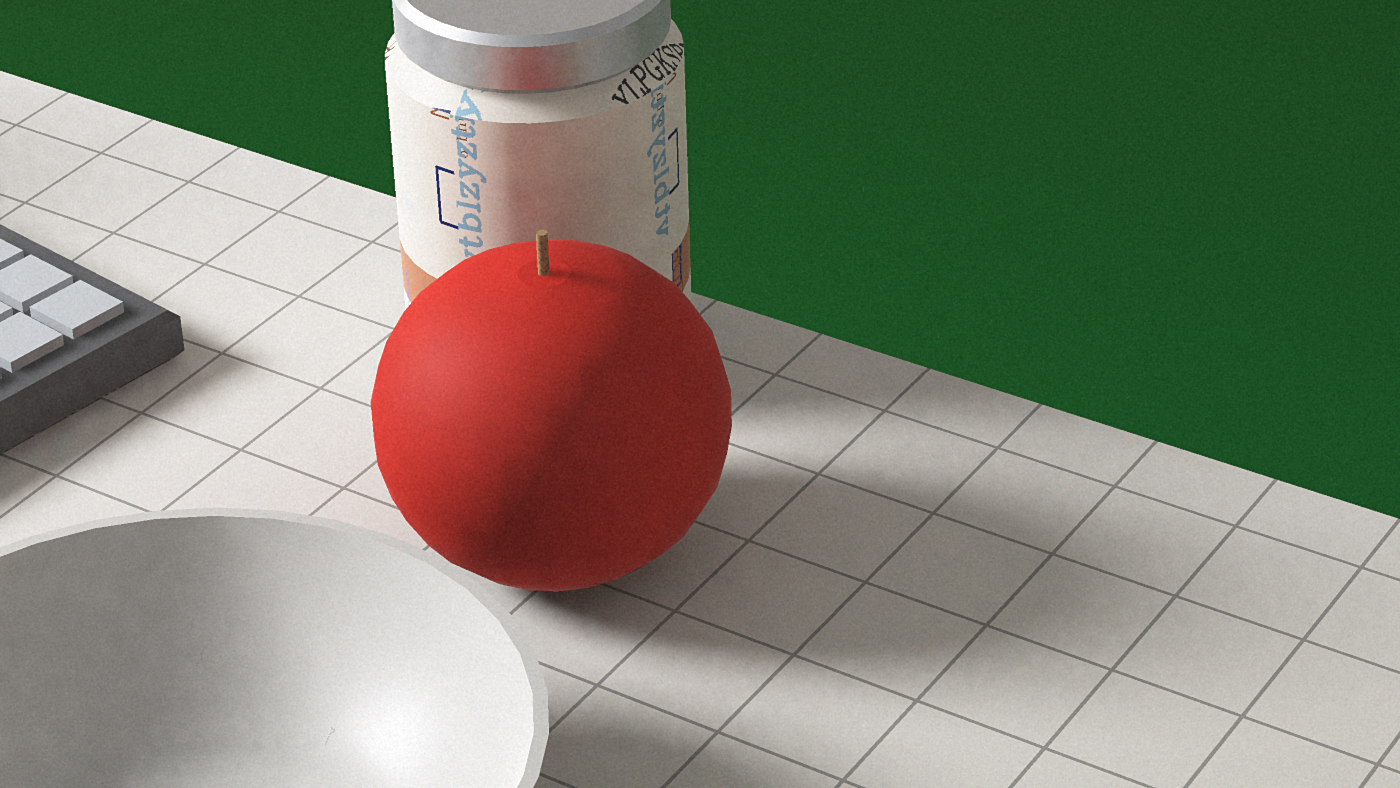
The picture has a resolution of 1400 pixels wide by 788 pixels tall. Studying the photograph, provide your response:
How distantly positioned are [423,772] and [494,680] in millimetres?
25

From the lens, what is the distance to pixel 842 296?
8.722ft

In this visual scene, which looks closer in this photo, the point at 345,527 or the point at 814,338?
the point at 345,527

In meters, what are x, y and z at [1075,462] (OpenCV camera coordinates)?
(0.088, 0.016, 0.820)

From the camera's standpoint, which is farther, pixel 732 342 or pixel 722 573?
pixel 732 342

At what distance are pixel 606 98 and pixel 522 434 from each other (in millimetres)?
101

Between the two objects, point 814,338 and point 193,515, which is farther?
point 814,338

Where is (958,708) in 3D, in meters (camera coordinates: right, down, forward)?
(0.055, 0.067, 0.745)

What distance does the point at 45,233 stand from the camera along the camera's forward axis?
91.9 centimetres

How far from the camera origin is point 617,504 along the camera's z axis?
2.446ft

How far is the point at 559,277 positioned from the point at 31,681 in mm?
140

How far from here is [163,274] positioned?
2.953ft

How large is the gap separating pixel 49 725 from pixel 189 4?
2414 millimetres

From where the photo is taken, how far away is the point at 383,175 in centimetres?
282.8

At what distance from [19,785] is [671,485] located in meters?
0.150

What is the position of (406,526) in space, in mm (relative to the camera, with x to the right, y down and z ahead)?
(-67, 30, 805)

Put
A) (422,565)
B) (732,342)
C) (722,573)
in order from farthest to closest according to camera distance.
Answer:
(732,342)
(722,573)
(422,565)

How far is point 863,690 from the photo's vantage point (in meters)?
0.751

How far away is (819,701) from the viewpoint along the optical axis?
2.456ft

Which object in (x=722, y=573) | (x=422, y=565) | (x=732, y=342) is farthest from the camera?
(x=732, y=342)

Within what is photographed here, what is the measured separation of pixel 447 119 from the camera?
0.804m

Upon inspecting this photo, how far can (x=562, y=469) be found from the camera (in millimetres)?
739

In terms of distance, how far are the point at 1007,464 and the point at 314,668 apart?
0.180 meters
